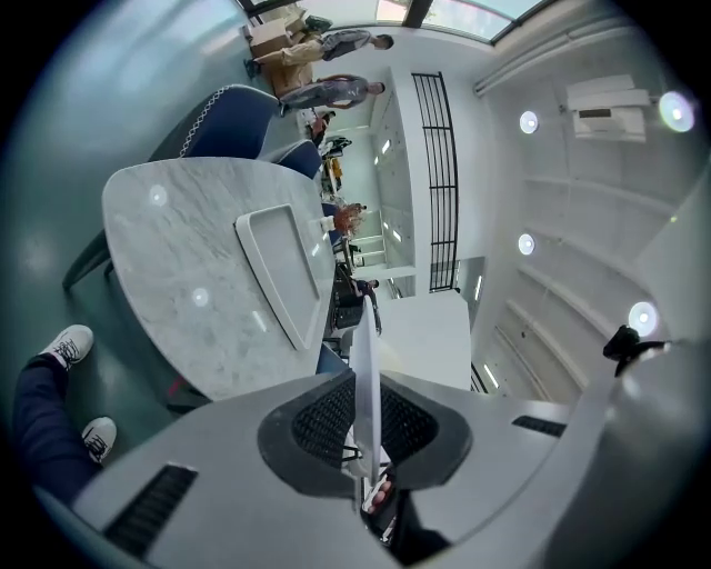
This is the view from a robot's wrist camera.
Q1. How do pixel (x=410, y=153) and pixel (x=499, y=239) compare, which is closer to the camera?
A1. Pixel (x=410, y=153)

Q2. how much further back is pixel (x=439, y=311) compared to pixel (x=242, y=330)
No need to be exact.
A2. 364 centimetres

Q3. Work out how far pixel (x=340, y=186) is from the camera's viewpoint. No need to be exact.
A3. 553 centimetres

Q4. distance camera pixel (x=433, y=152)
No need to be exact.
A4. 312 centimetres

Q5. distance from camera to pixel (x=450, y=246)? No need to be exact.
A5. 419 centimetres

Q6. Roughly how far is pixel (x=433, y=152) from pixel (x=450, y=246) in the actual scene? No need to be exact.
A6. 241 centimetres

